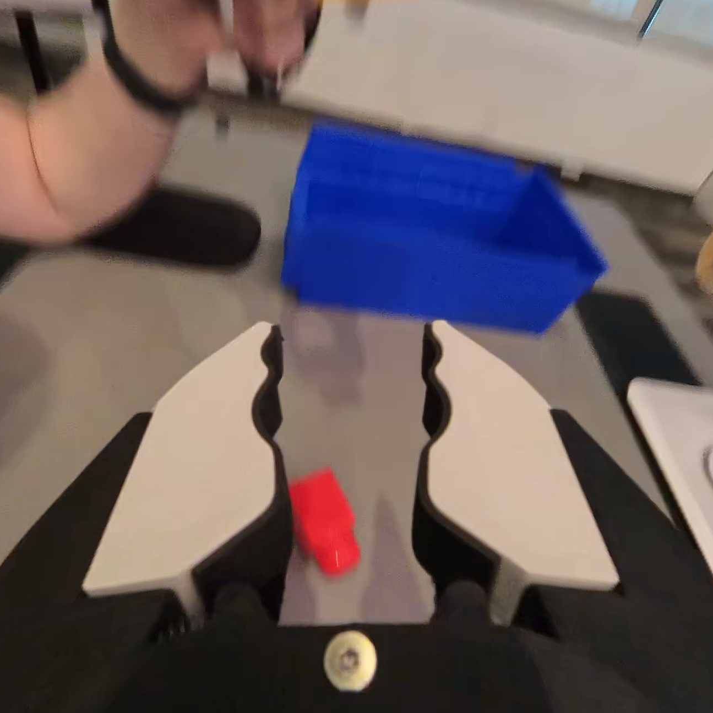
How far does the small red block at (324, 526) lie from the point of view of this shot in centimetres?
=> 26.7cm
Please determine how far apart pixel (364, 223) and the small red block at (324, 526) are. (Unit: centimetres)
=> 41.0cm
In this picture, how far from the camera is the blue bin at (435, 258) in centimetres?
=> 38.3cm
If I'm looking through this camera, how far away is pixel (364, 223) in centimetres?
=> 57.1cm
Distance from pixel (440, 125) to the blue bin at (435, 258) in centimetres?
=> 276.0cm
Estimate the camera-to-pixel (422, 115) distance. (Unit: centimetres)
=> 270.7cm
